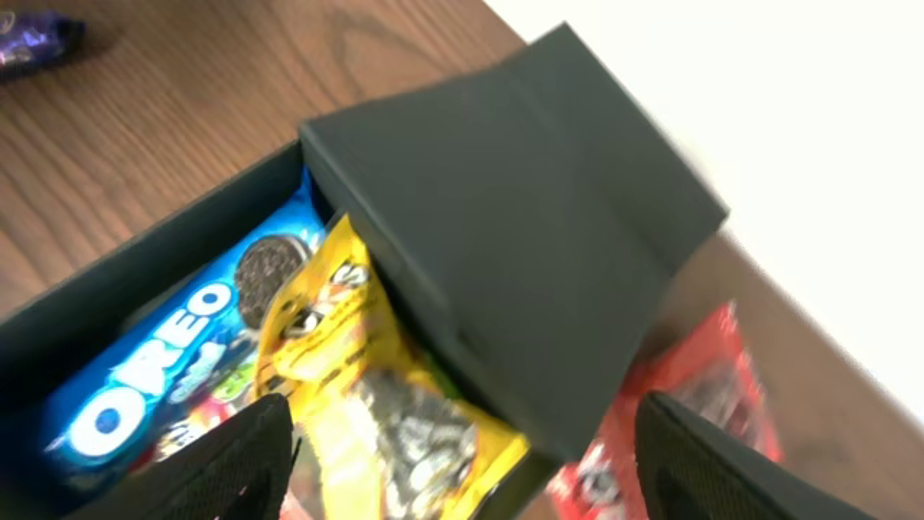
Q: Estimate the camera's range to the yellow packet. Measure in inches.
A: 8.4
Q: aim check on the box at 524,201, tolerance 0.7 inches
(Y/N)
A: N.
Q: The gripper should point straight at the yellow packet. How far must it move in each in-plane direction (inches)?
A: left by 0.8 / down by 3.9
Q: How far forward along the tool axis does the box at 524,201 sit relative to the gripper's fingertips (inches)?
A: 8.2
